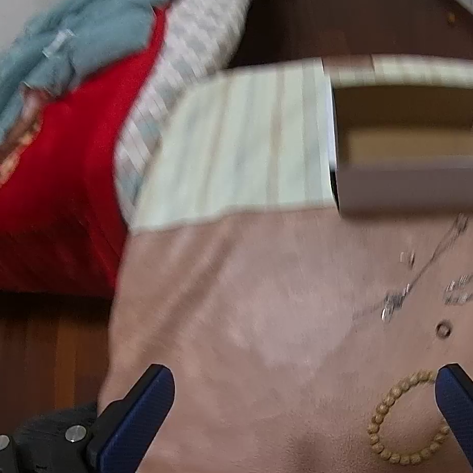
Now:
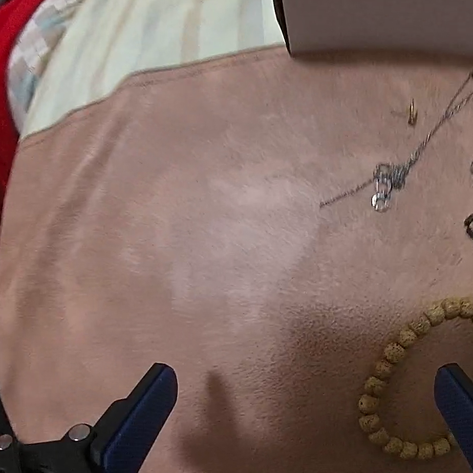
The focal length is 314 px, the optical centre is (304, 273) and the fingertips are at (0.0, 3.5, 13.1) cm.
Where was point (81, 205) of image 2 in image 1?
[198, 295]
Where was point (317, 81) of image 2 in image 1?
[355, 234]
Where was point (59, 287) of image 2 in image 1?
[177, 346]
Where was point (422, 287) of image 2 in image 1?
[406, 364]
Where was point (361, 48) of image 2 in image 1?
[384, 210]
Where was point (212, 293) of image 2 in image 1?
[288, 360]
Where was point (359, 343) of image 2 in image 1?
[369, 393]
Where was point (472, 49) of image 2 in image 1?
[458, 204]
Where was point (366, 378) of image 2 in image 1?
[372, 413]
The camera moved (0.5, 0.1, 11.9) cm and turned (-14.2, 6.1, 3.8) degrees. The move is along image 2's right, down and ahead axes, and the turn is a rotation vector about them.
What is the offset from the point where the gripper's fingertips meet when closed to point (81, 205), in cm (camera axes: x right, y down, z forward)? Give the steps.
Match in image 1: (198, 295)
Lens distortion: too large to triangulate
Depth ≈ 15.4 cm
Right of the camera ≈ -13.7 cm
Down from the camera ≈ -4.2 cm
From the fingertips = (right, down, depth) − fingertips = (-13.7, -4.2, 15.4) − (0.0, 3.5, 13.1) = (-13.7, -7.7, 2.3) cm
Would the fingertips close on that exact spot? no
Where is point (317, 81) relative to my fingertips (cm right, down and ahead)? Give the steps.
Match in image 1: (355, 234)
Lens distortion: too large to triangulate
Depth ≈ 15.4 cm
Right of the camera ≈ 0.8 cm
Down from the camera ≈ -10.9 cm
From the fingertips = (right, down, depth) − fingertips = (0.8, -10.9, 15.4) − (0.0, 3.5, 13.1) = (0.8, -14.4, 2.3) cm
Would the fingertips close on that exact spot? no
